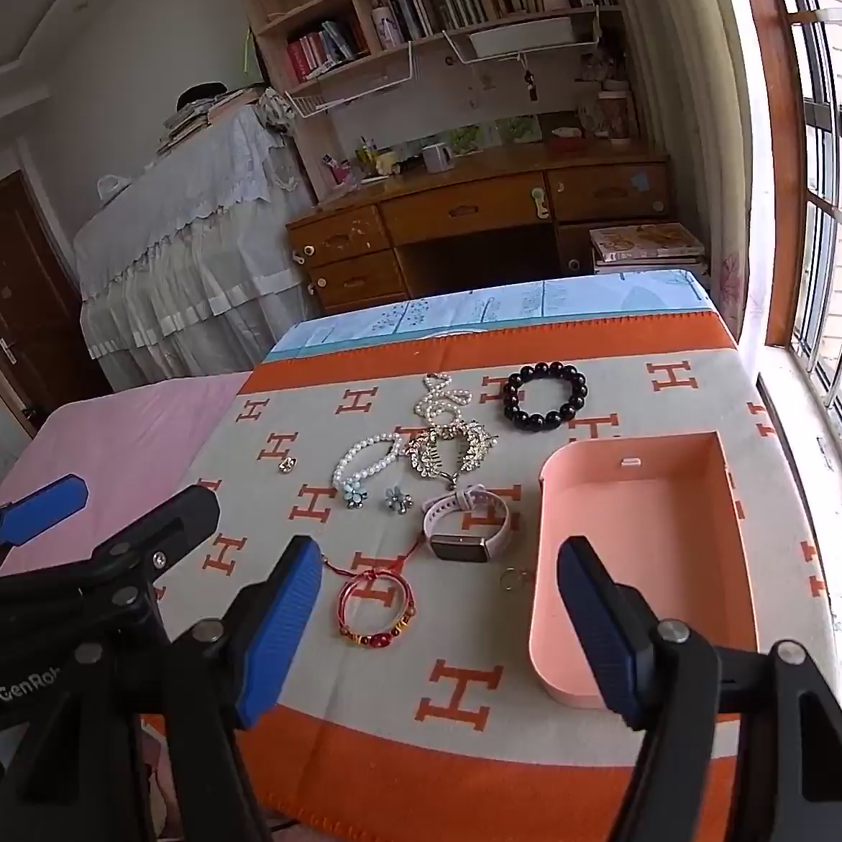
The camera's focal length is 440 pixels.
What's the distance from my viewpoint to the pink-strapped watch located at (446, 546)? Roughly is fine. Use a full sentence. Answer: The camera's distance to the pink-strapped watch located at (446, 546) comes out to 0.31 m.
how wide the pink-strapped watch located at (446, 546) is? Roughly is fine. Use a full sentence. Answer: Edge to edge, the pink-strapped watch located at (446, 546) spans 0.07 m.
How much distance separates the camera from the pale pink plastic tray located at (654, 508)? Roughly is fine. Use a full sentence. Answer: In camera coordinates, the pale pink plastic tray located at (654, 508) has a depth of 0.29 m.
